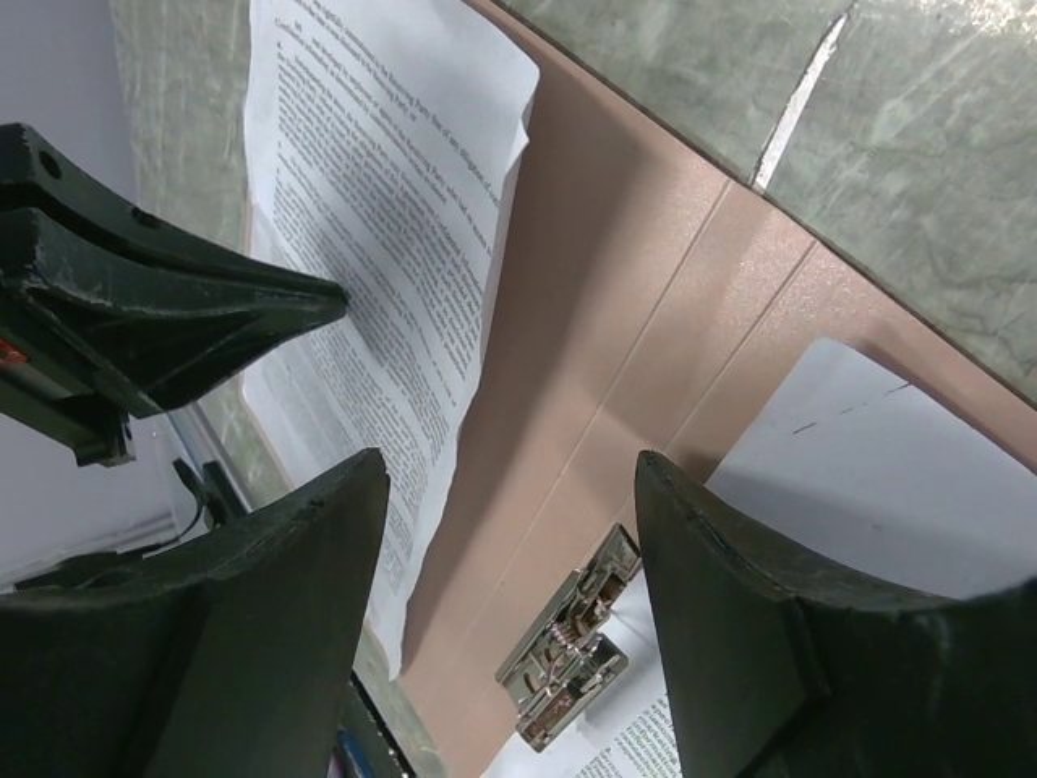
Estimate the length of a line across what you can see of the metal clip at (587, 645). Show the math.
Physical size ≈ 3.0 cm
Opposite edges: (545, 607), (618, 673)
Size in pixels = √((618 - 545)² + (673 - 607)²) = 98 px
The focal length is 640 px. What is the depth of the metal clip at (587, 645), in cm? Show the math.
Depth = focal length · physical size / size in pixels = 640 · 3.0 / 98 = 19.6 cm
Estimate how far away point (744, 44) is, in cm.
11.8
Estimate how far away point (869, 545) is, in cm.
12.2
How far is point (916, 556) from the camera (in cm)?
11.6
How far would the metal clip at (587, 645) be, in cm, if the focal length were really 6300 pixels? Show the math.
Depth = focal length · physical size / size in pixels = 6300 · 3.0 / 98 = 192.9 cm
